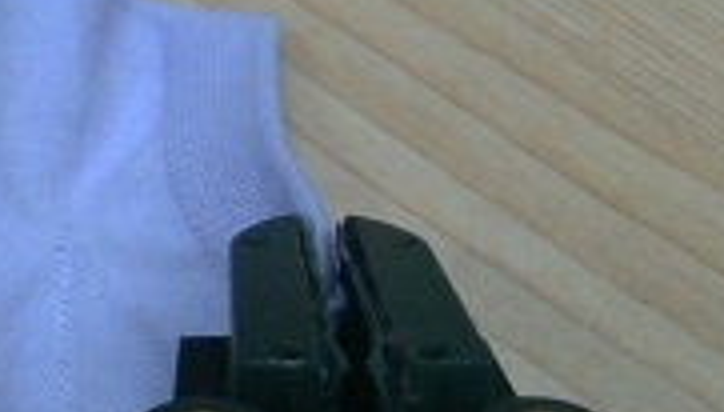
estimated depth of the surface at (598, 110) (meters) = 0.14
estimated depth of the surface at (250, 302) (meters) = 0.08
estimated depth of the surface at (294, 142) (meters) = 0.12
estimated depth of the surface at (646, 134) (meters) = 0.14
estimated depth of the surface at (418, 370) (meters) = 0.07
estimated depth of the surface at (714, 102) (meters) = 0.14
